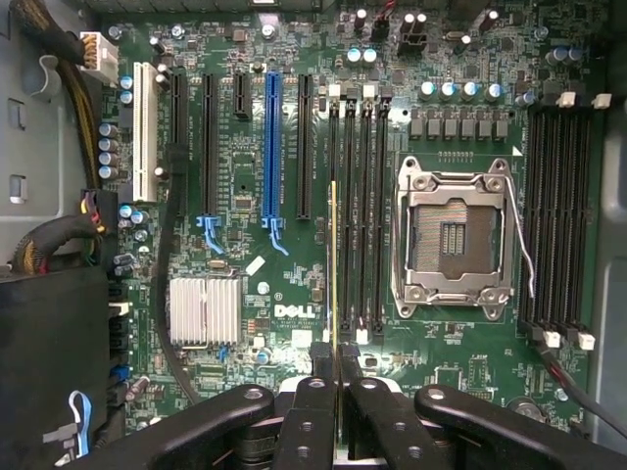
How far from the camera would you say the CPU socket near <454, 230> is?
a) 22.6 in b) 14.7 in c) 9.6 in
c)
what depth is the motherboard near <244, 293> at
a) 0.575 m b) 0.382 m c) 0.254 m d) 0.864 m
c)
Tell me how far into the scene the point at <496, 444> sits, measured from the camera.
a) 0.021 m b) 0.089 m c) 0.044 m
b)
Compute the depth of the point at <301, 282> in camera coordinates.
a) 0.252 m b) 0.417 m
a)
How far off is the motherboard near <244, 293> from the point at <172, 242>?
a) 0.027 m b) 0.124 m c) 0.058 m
c)
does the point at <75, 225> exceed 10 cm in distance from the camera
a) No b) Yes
b)
